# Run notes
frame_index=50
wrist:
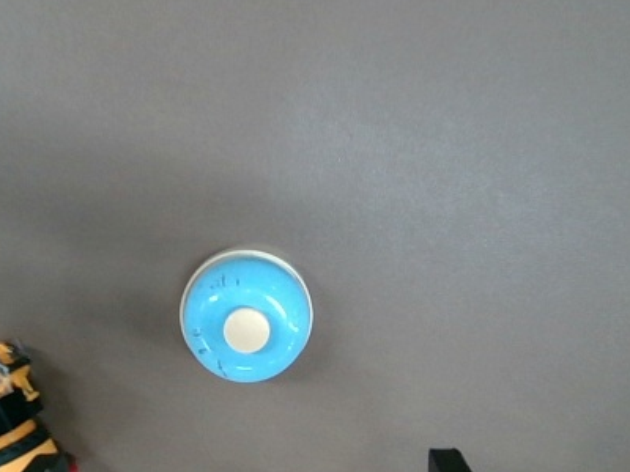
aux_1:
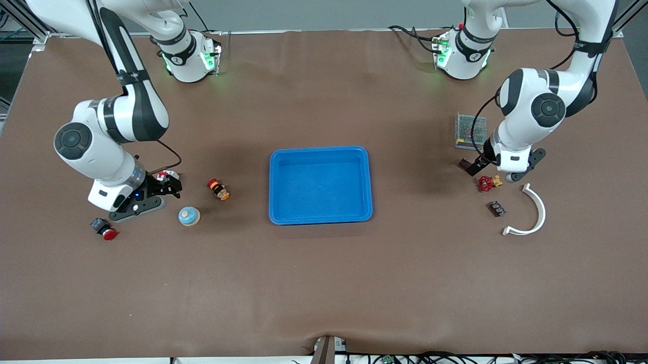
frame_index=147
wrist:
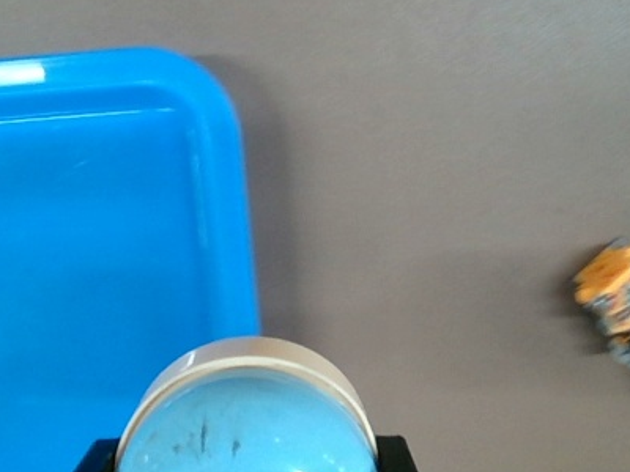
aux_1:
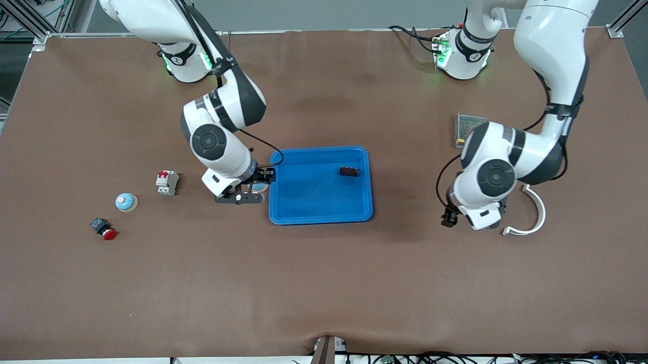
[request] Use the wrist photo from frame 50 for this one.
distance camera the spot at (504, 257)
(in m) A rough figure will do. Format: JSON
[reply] {"answer_m": 0.31}
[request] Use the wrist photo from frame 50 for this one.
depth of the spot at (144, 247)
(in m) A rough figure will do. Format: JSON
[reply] {"answer_m": 0.30}
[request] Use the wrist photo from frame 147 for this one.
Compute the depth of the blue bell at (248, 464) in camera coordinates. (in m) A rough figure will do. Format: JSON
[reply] {"answer_m": 0.12}
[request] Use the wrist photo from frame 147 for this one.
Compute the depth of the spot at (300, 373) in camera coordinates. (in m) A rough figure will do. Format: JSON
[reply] {"answer_m": 0.14}
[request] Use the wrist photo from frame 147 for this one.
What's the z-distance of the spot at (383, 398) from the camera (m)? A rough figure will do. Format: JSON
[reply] {"answer_m": 0.30}
